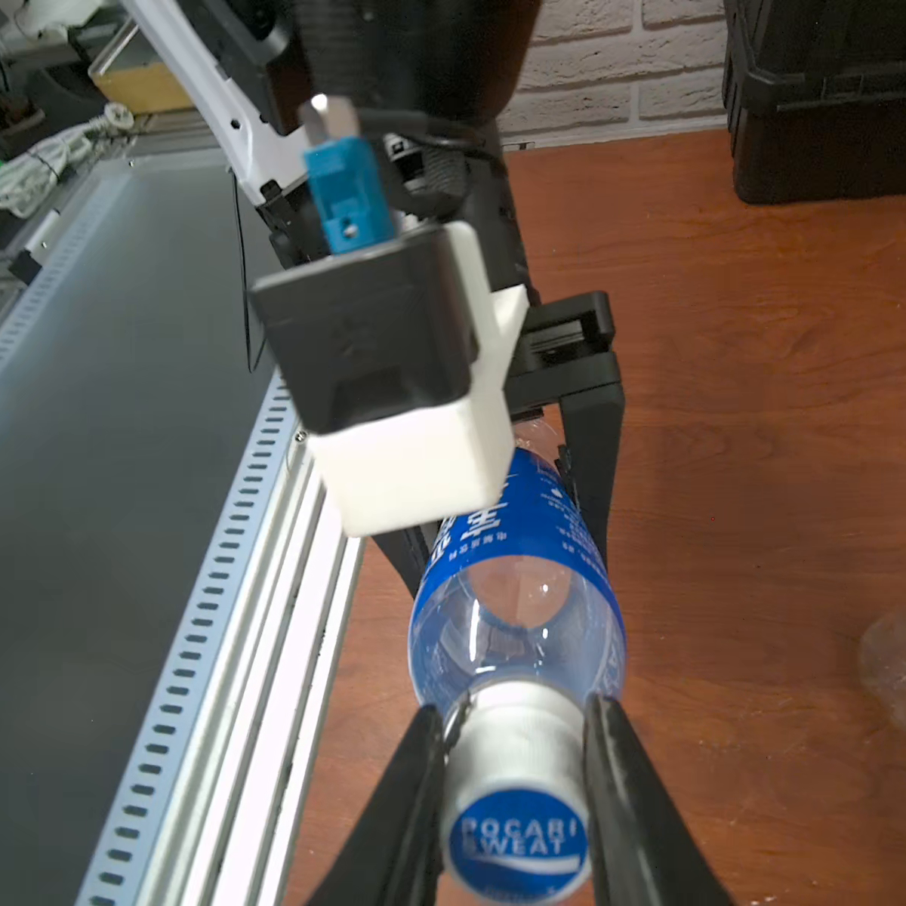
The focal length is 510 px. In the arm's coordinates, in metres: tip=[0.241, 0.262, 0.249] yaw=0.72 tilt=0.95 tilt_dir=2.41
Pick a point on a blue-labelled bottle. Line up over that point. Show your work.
Blue-labelled bottle: pixel (518, 636)
Where the gripper would land: (523, 734)
Offset right in the picture ≈ -0.003 m
Offset up in the picture ≈ 0.017 m
Picture right, in the arm's axes = (cos(yaw), sin(yaw)) = (cos(0.72), sin(0.72)) = (0.752, 0.659)
Picture up, in the arm's axes = (-sin(yaw), cos(yaw)) = (-0.659, 0.752)
Move = offset right · picture right + offset up · picture up = -0.003 · (0.752, 0.659) + 0.017 · (-0.659, 0.752) = (-0.013, 0.011) m
Goal = tip + move = (0.241, 0.262) + (-0.013, 0.011) = (0.228, 0.273) m
Length of the move = √((-0.013)² + 0.011²) = 0.017 m
Lined up to begin with (within 0.02 m)? 0.017 < 0.02, so yes
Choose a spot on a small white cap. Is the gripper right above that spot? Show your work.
Small white cap: pixel (513, 816)
Where the gripper would land: (523, 734)
Offset right in the picture ≈ 0.000 m
Offset up in the picture ≈ -0.011 m
Picture right, in the arm's axes = (cos(yaw), sin(yaw)) = (cos(0.72), sin(0.72)) = (0.752, 0.659)
Picture up, in the arm's axes = (-sin(yaw), cos(yaw)) = (-0.659, 0.752)
Move = offset right · picture right + offset up · picture up = 0.000 · (0.752, 0.659) + (-0.011) · (-0.659, 0.752) = (0.007, -0.008) m
Goal = tip + move = (0.241, 0.262) + (0.007, -0.008) = (0.248, 0.254) m
Length of the move = √(0.007² + (-0.008)²) = 0.011 m
Lined up (within 0.02 m)? 0.011 < 0.02, so yes
